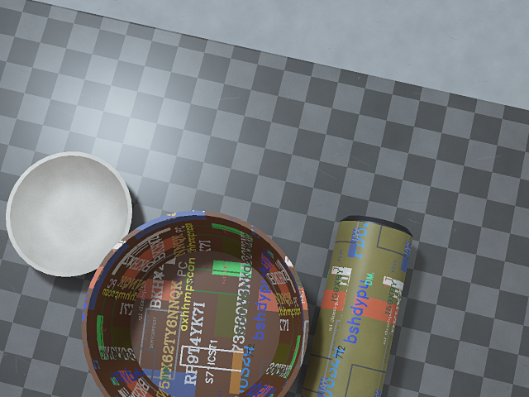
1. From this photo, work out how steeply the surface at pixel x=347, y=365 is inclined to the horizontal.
4°
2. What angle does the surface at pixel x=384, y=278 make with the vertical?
67°
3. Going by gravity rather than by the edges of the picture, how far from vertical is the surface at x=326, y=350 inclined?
48°
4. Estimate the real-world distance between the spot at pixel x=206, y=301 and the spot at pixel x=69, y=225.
0.118 m
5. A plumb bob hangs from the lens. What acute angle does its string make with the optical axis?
11°
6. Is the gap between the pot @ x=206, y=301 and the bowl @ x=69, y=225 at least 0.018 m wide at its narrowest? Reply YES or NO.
NO
